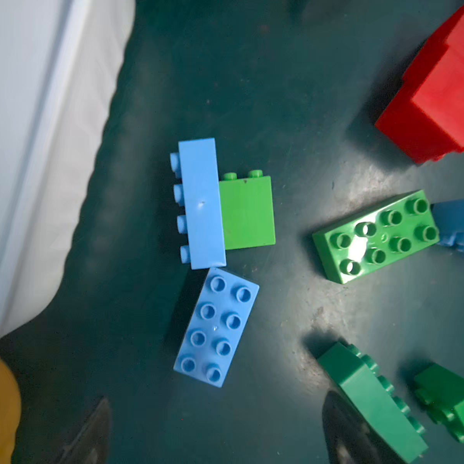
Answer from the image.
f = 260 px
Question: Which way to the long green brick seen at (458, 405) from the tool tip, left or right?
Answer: Going by the photo, right.

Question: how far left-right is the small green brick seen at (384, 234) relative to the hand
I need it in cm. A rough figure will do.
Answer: I'd say 10 centimetres to the right.

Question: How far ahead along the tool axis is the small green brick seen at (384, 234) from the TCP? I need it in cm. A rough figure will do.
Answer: 8 centimetres ahead.

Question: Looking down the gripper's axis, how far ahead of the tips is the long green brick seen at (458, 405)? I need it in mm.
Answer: Close to 39 millimetres.

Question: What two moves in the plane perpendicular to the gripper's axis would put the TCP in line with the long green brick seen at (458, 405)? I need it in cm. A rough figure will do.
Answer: Move 15 centimetres to the right and 6 centimetres down.

